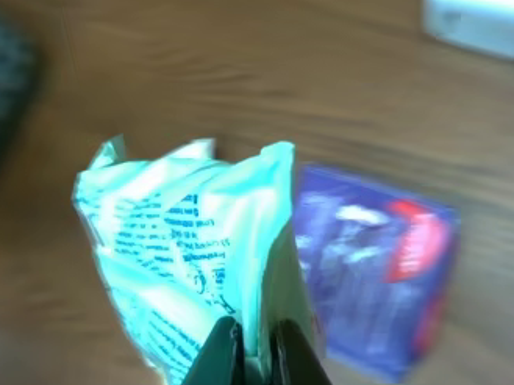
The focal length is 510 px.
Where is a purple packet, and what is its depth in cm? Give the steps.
Location: (377, 233)
Opposite edges: (345, 361), (384, 186)
Span in the image = sqrt((384 - 345)^2 + (361 - 186)^2) = 179 px
True span: about 12.5 cm
Distance = focal length * true span / span in the image = 510 * 12.5 / 179 = 35.6 cm
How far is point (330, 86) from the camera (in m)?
0.466
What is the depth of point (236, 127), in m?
0.489
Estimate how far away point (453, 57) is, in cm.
43.1
